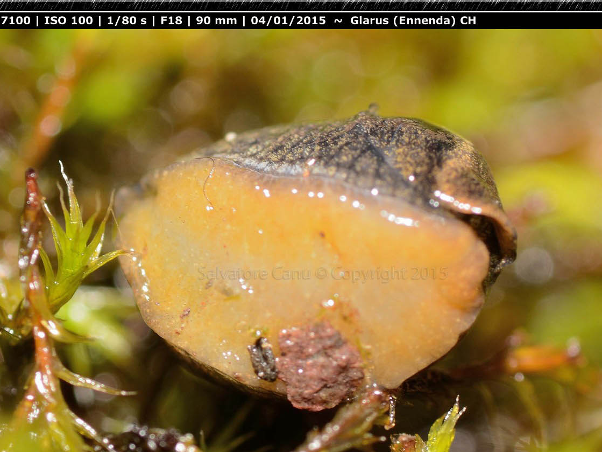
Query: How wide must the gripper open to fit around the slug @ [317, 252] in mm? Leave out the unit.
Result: 11
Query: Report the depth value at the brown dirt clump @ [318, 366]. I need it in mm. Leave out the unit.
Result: 28
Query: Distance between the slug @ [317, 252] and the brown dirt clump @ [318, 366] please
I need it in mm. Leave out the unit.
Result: 4
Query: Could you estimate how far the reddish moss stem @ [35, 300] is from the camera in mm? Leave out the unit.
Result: 30
